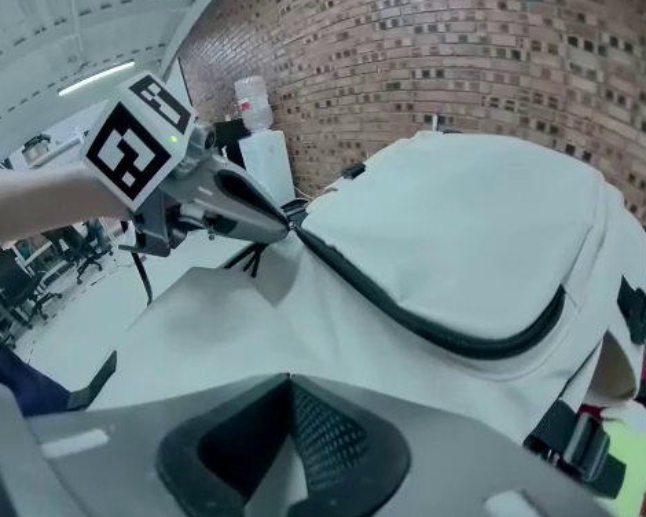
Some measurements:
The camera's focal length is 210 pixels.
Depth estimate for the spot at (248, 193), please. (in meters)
0.21 meters.

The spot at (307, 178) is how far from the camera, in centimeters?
Estimated at 184 centimeters.

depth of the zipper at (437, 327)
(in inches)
5 inches from the camera.

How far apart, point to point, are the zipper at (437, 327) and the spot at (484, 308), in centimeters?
Roughly 3 centimeters in a straight line.

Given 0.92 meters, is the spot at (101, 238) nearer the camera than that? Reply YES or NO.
NO

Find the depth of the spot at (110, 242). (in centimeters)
The depth is 219 centimeters.

